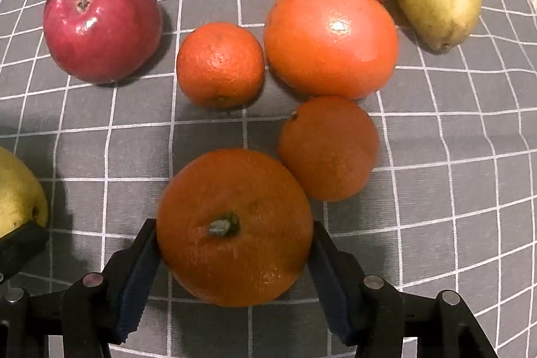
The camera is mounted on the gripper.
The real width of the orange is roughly 4.9 cm.
